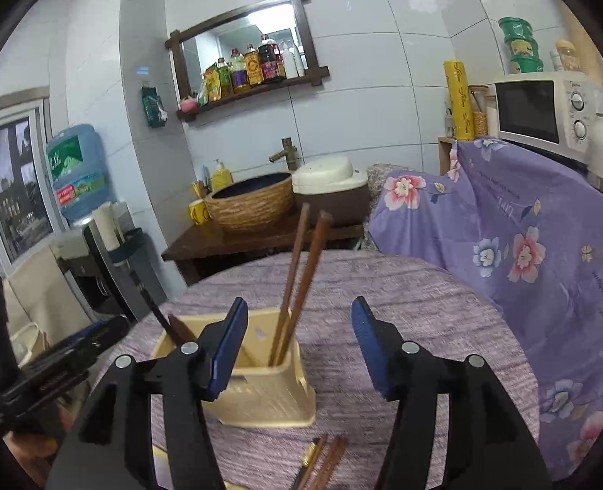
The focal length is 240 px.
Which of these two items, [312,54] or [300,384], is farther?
[312,54]

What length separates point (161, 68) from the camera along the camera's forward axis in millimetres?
798

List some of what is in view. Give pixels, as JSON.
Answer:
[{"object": "microwave", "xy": [542, 107]}, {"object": "floral purple sheet", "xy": [512, 242]}]

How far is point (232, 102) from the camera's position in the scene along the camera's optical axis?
0.97 metres

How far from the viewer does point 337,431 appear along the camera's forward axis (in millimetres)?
217

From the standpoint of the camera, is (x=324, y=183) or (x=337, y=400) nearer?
(x=337, y=400)

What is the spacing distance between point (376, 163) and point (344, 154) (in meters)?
0.16

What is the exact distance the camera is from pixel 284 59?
79.0 centimetres

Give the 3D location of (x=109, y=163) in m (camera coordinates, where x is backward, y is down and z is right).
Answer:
(-0.742, -0.355, -0.845)

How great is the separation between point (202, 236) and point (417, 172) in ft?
2.84

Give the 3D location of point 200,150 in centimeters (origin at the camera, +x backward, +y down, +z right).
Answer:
(-109.5, -49.3, -53.1)

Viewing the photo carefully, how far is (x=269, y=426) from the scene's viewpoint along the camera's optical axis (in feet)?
0.78

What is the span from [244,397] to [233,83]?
44.43 inches

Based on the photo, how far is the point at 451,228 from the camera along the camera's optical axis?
636mm

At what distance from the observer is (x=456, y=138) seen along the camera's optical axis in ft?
2.56

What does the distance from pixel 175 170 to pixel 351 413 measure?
45.25 inches

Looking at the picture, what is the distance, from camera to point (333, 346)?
34.1 cm

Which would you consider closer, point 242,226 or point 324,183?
point 324,183
